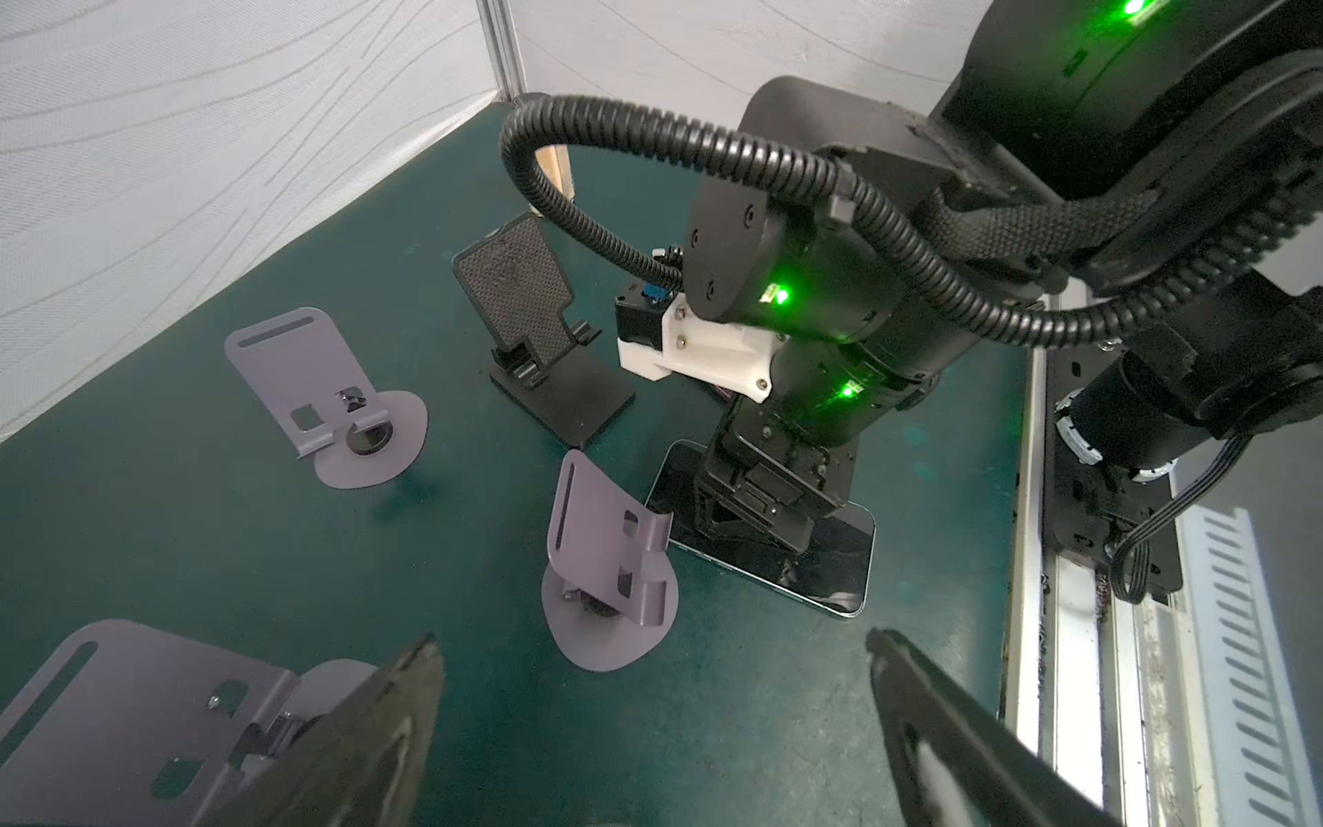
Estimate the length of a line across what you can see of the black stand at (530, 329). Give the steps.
Real size: about 14.9 cm
Opposite edges: (481, 240), (591, 437)
Size in pixels = sqrt((591 - 481)^2 + (437 - 240)^2) = 226 px
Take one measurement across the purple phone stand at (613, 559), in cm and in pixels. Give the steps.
Real size: about 10.5 cm
Opposite edges: (601, 671), (621, 489)
Size in pixels = sqrt((621 - 601)^2 + (671 - 489)^2) = 183 px
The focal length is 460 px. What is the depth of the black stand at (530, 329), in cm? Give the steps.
Distance = focal length * real size / size in pixels = 460 * 14.9 / 226 = 30.3 cm
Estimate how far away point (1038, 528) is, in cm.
30.6
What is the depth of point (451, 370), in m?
0.402
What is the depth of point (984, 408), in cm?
36.0
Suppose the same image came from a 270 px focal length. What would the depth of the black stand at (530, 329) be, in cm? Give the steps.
Distance = focal length * real size / size in pixels = 270 * 14.9 / 226 = 17.8 cm
